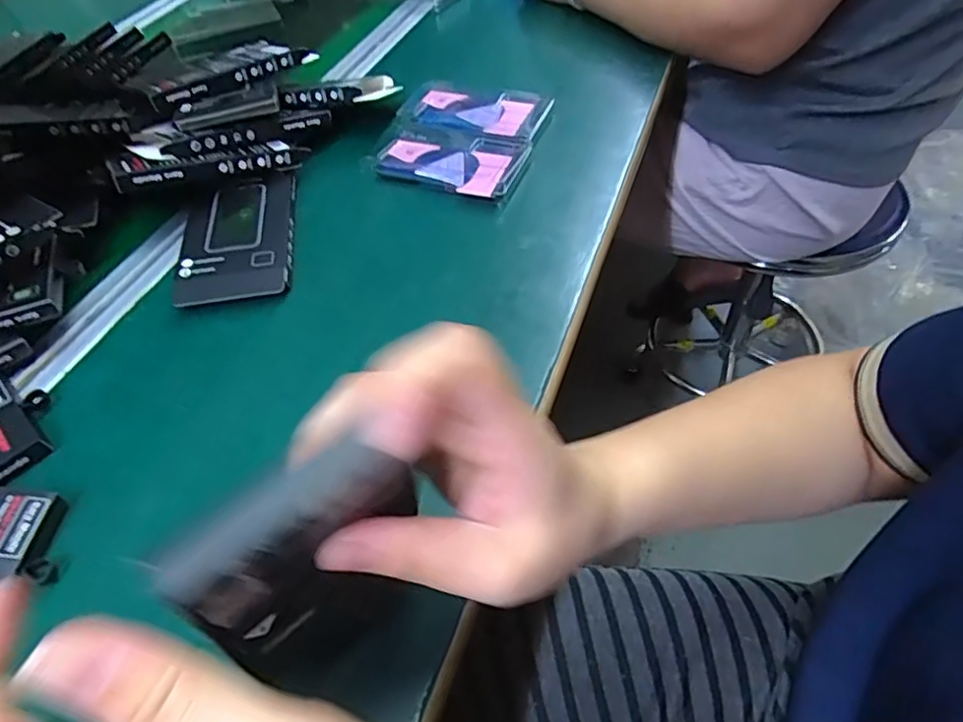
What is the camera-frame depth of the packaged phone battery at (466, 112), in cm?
54.1
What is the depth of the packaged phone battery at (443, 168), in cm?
49.6
